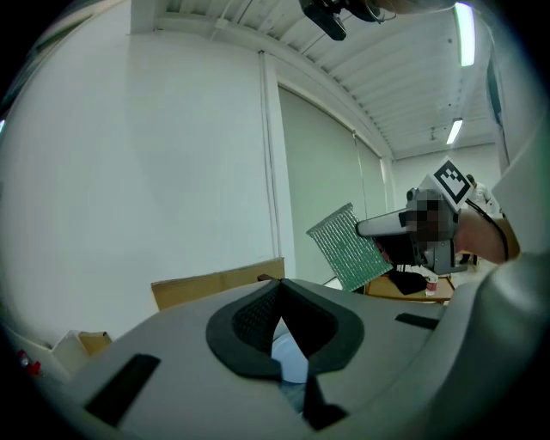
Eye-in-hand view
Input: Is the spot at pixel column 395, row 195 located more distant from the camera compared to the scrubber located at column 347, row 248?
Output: yes
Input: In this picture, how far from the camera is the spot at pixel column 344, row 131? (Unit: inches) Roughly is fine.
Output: It's about 70 in away.
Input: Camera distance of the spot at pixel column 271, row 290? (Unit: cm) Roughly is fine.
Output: Roughly 9 cm.
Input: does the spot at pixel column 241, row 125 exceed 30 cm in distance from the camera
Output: yes
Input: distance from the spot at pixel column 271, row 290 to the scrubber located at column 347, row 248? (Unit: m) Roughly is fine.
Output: About 0.15 m, straight-line.
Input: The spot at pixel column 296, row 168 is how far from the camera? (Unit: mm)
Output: About 1048 mm.
